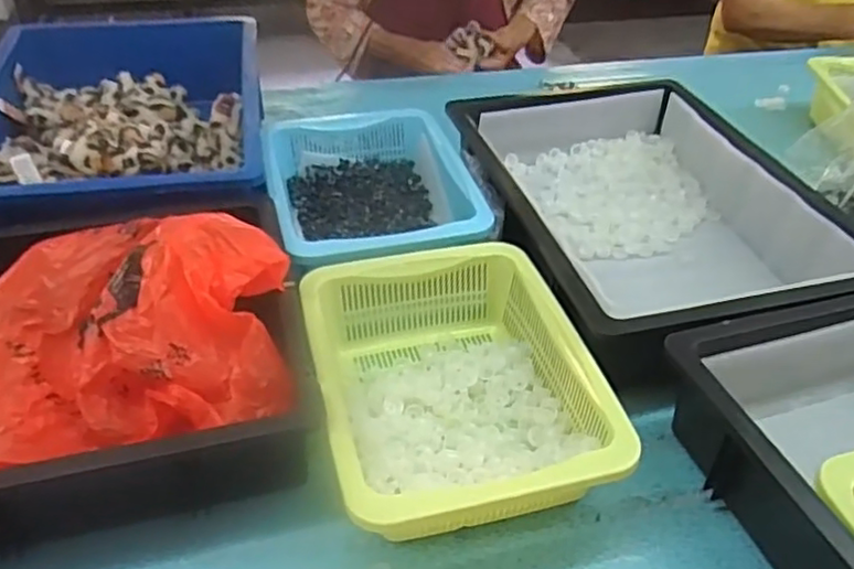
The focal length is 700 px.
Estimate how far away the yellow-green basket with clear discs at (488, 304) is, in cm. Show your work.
Edges: (336, 477), (628, 416)
Physical size ≈ 24.4 cm
Size in the image = √((628 - 336)² + (477 - 416)²) = 298 px
Depth = focal length · physical size / size in the image = 700 · 24.4 / 298 = 57.3 cm
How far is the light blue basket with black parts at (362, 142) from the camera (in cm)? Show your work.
Edges: (270, 199), (466, 167)
Physical size ≈ 22.1 cm
Size in the image = √((466 - 270)² + (199 - 167)²) = 199 px
Depth = focal length · physical size / size in the image = 700 · 22.1 / 199 = 77.7 cm
